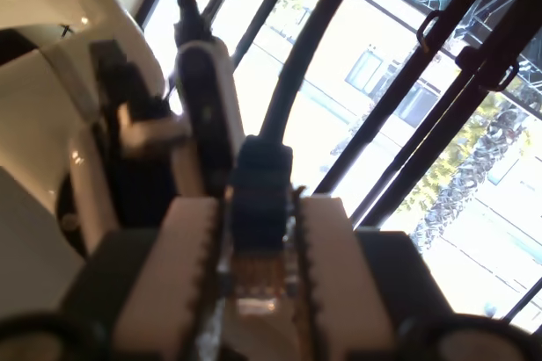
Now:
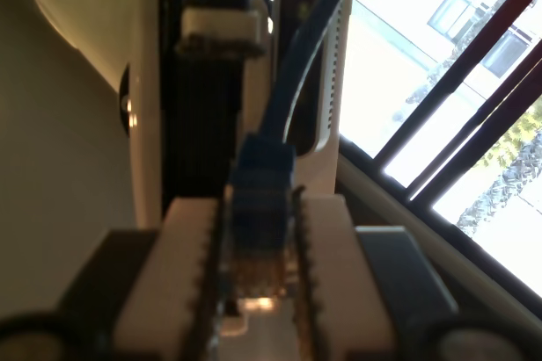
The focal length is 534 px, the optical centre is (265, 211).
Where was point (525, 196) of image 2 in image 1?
[448, 237]
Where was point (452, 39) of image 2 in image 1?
[369, 94]
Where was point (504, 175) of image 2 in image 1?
[426, 218]
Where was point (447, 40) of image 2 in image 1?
[364, 95]
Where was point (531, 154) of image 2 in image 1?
[449, 197]
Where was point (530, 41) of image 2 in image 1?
[439, 93]
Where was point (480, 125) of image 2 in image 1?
[399, 170]
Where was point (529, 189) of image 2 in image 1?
[450, 230]
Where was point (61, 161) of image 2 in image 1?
out of view
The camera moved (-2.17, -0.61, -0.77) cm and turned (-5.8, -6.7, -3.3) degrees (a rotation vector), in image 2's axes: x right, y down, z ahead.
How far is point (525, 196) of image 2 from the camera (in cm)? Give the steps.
Match in image 1: (448, 237)
Lens distortion: small
With the camera's turn undone = (448, 237) rotated by (5.8, 6.7, 3.3) degrees = (521, 196)
Shift in x = 521 - 525 = -4 px, too small to triangulate
Depth by eye ≈ 229.3 cm
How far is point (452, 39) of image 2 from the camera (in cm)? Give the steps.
Match in image 1: (369, 94)
Lens distortion: small
With the camera's turn undone = (369, 94) rotated by (5.8, 6.7, 3.3) degrees = (448, 40)
Shift in x = 448 - 452 = -4 px, too small to triangulate
Depth by eye ≈ 224.0 cm
